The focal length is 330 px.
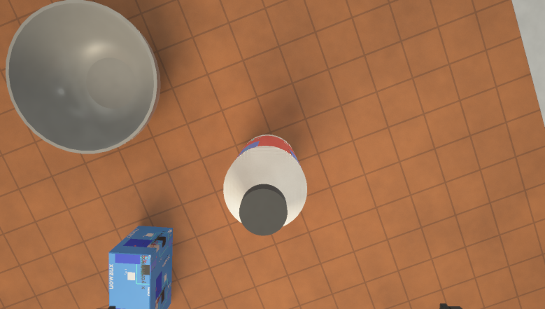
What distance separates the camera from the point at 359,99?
0.369 metres

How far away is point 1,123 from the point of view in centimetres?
37.3

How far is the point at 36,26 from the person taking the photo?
0.309 metres

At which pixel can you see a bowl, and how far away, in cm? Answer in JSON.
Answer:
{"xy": [82, 76], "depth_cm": 36.1}

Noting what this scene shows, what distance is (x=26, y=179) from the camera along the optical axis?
1.255 feet

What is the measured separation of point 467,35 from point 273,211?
0.314m

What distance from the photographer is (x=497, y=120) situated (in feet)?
1.221

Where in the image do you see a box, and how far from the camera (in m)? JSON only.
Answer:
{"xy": [142, 274], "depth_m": 0.322}

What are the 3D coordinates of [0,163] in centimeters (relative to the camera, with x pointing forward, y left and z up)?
(38.0, 31.5, -1.1)

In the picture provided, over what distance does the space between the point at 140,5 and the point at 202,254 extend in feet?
0.955

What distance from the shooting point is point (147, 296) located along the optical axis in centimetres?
32.5

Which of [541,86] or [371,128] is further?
[541,86]

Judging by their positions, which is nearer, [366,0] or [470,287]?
[366,0]

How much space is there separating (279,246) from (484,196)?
0.821 ft

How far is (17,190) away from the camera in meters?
0.384

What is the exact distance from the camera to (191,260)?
1.303 feet

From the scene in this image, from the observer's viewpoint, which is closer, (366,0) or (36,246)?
(366,0)

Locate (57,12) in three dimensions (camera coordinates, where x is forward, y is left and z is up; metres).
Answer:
(0.308, 0.203, 0.133)

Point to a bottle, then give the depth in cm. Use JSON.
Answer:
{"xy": [265, 198], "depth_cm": 20.1}

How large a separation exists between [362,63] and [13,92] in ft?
1.155
